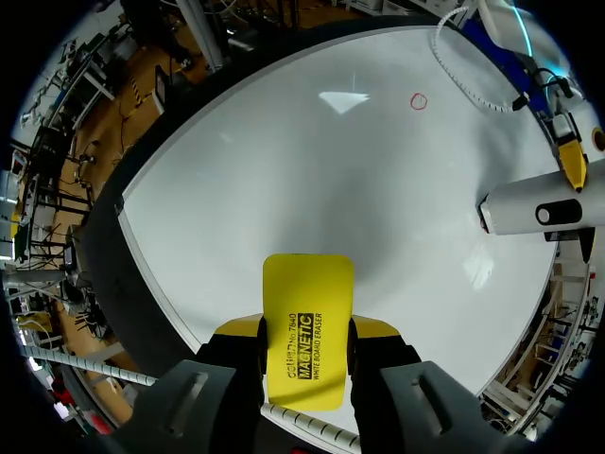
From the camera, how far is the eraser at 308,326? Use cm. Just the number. 8.9
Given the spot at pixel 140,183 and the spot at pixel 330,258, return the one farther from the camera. spot at pixel 140,183
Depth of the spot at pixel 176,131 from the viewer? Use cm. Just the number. 17.9
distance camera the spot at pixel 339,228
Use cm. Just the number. 16.8
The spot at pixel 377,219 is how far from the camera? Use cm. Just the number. 16.8
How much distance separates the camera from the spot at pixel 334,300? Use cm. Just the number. 9.2
